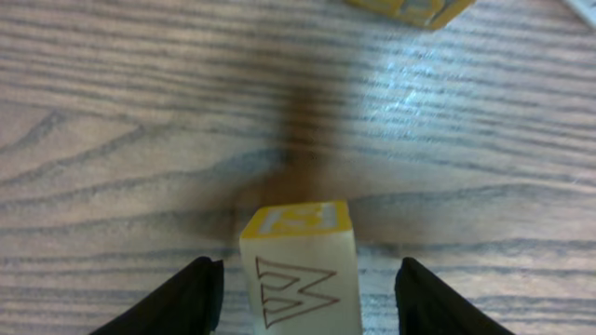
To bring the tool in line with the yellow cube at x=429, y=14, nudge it right.
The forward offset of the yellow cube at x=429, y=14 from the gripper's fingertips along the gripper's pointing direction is 23 millimeters.
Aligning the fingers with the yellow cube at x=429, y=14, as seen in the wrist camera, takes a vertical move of 74 millimeters up.
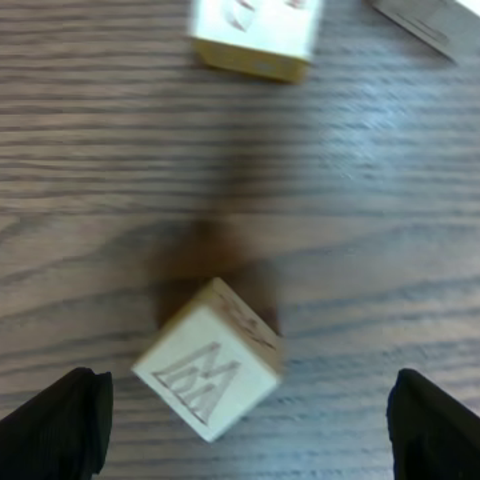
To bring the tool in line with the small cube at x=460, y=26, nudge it right.
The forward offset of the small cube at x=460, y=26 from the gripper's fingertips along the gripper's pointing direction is 51 millimeters.
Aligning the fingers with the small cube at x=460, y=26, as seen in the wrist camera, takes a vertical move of 73 millimeters up.
